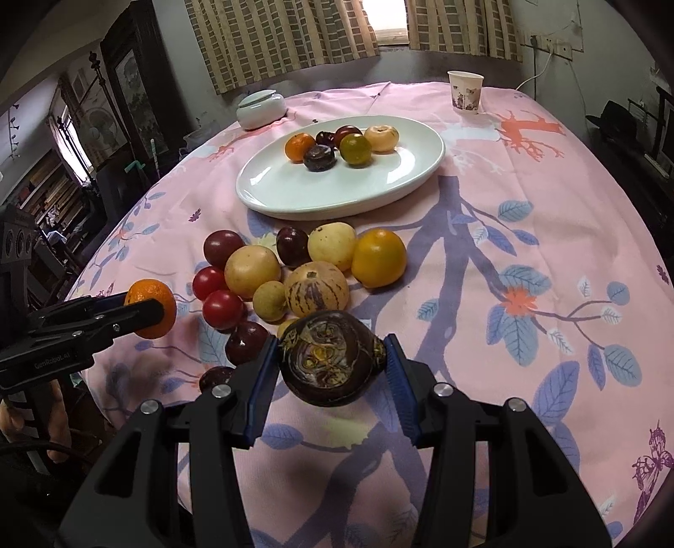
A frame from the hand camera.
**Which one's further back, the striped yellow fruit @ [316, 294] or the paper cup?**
the paper cup

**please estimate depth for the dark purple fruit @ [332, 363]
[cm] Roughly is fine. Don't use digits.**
ten centimetres

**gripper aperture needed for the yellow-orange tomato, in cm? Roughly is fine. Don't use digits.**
four centimetres

